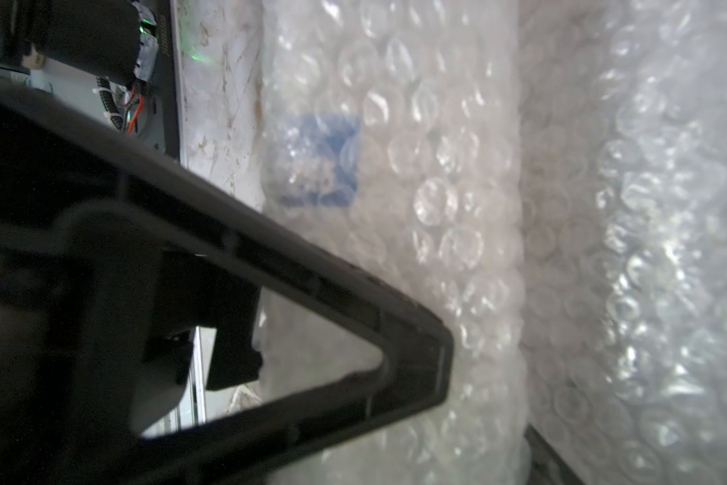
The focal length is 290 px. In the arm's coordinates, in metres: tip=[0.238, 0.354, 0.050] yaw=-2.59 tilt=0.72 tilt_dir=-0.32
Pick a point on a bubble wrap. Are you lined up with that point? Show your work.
Bubble wrap: at (670, 339)
Spot straight below the gripper: (440, 390)
Gap right in the image ≈ 0.075 m
Gap up in the image ≈ 0.028 m
Image right, in the arm's axes = (cos(yaw), sin(yaw)) = (cos(-2.59), sin(-2.59)) = (-0.852, -0.524)
Image up, in the arm's axes = (-sin(yaw), cos(yaw)) = (0.524, -0.852)
Move = gap right × image right + gap up × image up = 0.075 × (-0.852, -0.524) + 0.028 × (0.524, -0.852) = (-0.049, -0.063) m
New position = tip + move = (0.238, 0.354) + (-0.049, -0.063) = (0.189, 0.291) m
Length of the move = √((-0.049)² + (-0.063)²) = 0.080 m
Lined up (within 0.02 m)? 0.080 ≥ 0.02, so no
